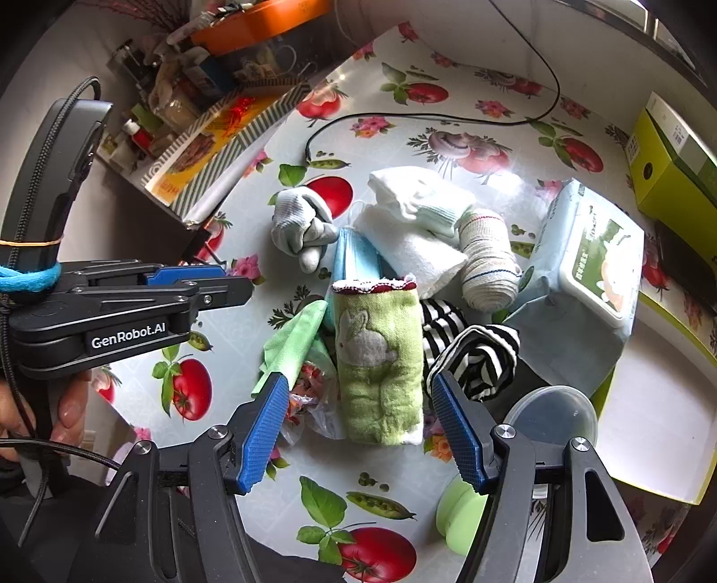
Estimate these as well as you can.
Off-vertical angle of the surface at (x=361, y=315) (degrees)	62°
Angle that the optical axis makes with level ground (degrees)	65°
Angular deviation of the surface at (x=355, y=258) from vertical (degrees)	58°
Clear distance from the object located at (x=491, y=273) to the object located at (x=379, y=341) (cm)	3.7 centimeters
